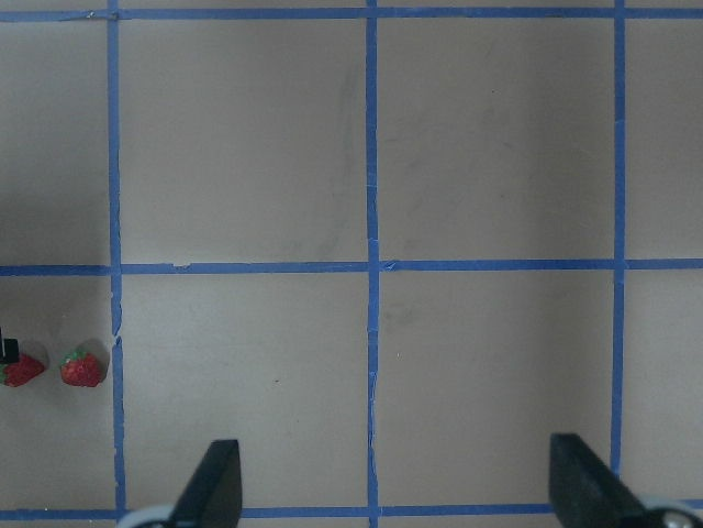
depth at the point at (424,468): 49.7 cm
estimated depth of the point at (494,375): 49.5 cm
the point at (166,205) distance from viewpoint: 48.3 cm
